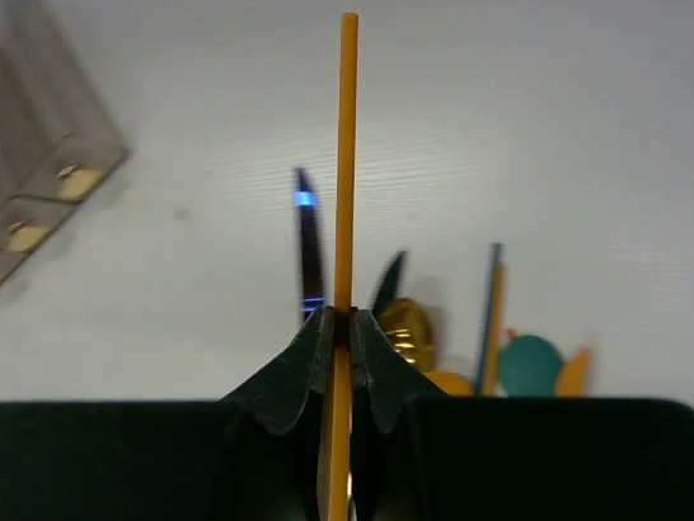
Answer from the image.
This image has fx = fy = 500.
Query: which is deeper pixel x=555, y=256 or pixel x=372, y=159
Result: The more distant is pixel x=372, y=159.
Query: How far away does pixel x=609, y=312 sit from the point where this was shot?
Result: It's 12.1 in away.
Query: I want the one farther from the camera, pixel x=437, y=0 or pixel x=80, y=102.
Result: Pixel x=80, y=102 is more distant.
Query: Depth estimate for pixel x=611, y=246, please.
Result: 12.1 in from the camera.
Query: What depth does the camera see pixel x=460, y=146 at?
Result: Maybe 13.6 in.
